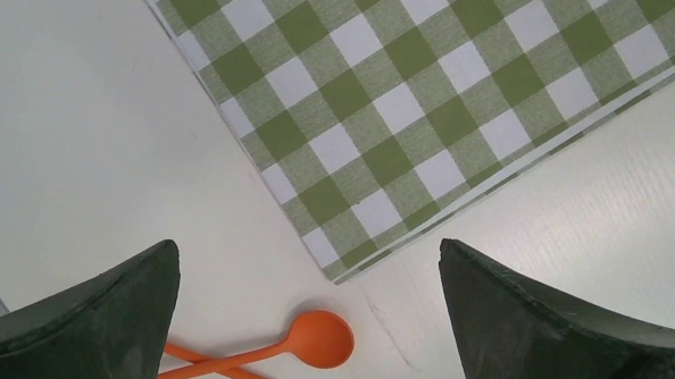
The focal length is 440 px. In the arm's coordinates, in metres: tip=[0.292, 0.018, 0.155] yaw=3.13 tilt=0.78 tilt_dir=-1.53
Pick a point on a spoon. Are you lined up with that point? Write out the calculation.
Spoon: pixel (277, 346)
Going straight down, the gripper lands at: (324, 204)
Gap right in the picture: about -0.032 m
Gap up in the picture: about -0.094 m
Picture right, in the arm's axes = (cos(yaw), sin(yaw)) = (cos(3.13), sin(3.13)) = (-1.000, 0.012)
Picture up, in the arm's axes = (-sin(yaw), cos(yaw)) = (-0.012, -1.000)
Move = gap right * picture right + gap up * picture up = -0.032 * (-1.000, 0.012) + (-0.094) * (-0.012, -1.000) = (0.033, 0.094) m
Target = tip + move = (0.292, 0.018) + (0.033, 0.094) = (0.325, 0.112) m
Distance to move = sqrt(0.033^2 + 0.094^2) = 0.100 m
Lined up (within 0.02 m)? 0.100 >= 0.02, so no
